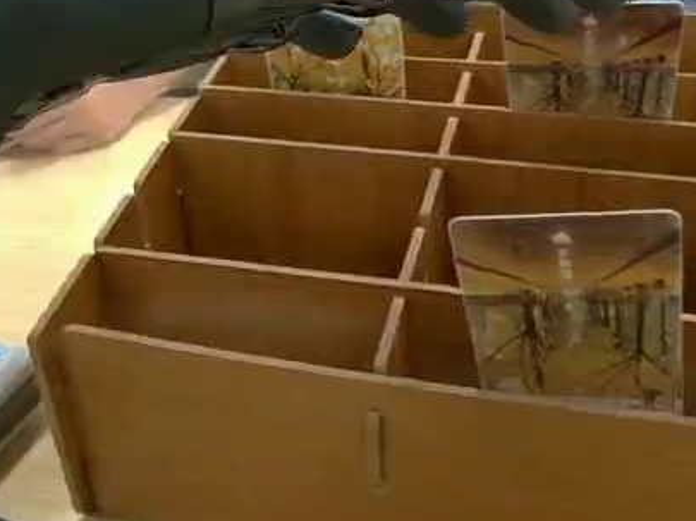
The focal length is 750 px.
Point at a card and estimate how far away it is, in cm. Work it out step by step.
Pixel: (567, 305)
Opposite edges: (464, 311), (681, 311)
Size in pixels = 681 - 464 = 217 px
Real size ≈ 5.1 cm
Depth = focal length * real size / size in pixels = 750 * 5.1 / 217 = 17.6 cm
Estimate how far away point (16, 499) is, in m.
0.233
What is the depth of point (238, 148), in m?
0.247
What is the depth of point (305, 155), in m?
0.243
